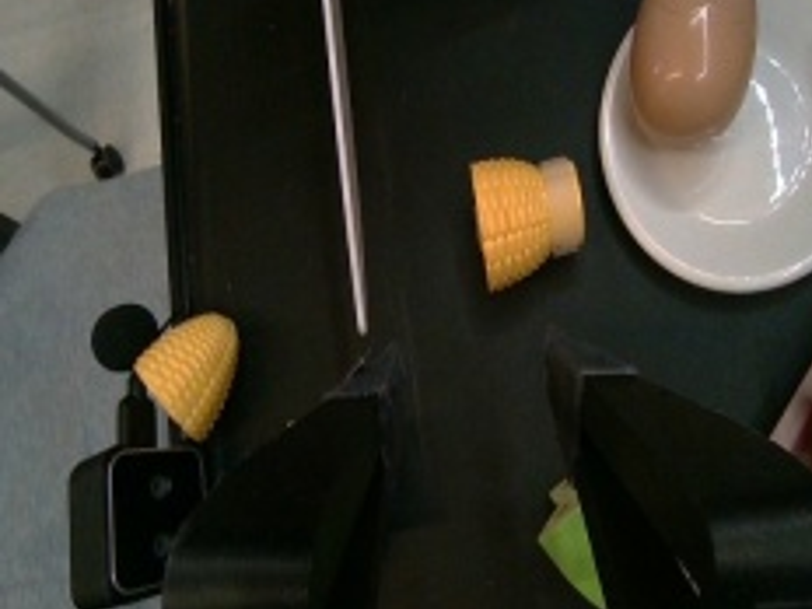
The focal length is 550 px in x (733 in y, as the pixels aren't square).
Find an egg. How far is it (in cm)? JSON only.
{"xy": [694, 26], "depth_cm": 19.0}
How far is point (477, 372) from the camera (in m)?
0.237
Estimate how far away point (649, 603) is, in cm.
10.5
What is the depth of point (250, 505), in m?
0.080
